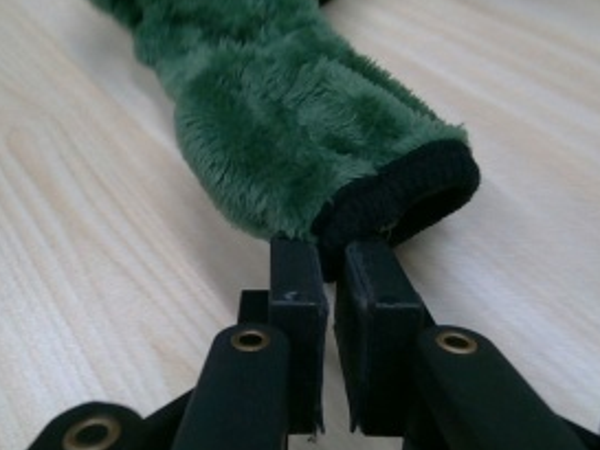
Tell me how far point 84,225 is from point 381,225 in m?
0.098

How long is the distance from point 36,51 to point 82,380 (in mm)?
137

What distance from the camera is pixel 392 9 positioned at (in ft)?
0.572

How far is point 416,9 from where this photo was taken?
0.173 metres

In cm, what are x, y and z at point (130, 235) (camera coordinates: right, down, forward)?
(-5.1, 0.3, 14.2)

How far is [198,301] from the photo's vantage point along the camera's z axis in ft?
0.428

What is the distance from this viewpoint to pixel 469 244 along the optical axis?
131 millimetres

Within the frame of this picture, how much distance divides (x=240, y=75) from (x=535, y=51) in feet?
0.331

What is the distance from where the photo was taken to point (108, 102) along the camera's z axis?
169 millimetres

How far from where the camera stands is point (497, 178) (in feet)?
0.457

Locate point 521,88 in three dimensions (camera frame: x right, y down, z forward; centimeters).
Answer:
(6.9, -4.3, 15.3)

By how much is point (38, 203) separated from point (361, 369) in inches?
4.97

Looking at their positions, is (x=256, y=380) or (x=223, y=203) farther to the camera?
(x=223, y=203)

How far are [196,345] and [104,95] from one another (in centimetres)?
10.1

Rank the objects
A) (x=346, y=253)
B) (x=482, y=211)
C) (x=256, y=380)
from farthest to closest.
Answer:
(x=482, y=211)
(x=346, y=253)
(x=256, y=380)

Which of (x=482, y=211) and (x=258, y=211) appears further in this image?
(x=482, y=211)

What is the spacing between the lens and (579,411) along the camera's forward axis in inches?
4.33

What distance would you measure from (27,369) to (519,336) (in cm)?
12.9

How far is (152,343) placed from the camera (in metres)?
0.126

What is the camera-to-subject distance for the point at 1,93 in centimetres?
17.8

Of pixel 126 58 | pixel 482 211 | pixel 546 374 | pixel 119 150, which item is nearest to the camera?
pixel 546 374

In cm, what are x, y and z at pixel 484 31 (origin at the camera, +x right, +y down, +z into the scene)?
(6.2, -6.6, 16.5)

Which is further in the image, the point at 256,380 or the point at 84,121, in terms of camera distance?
the point at 84,121
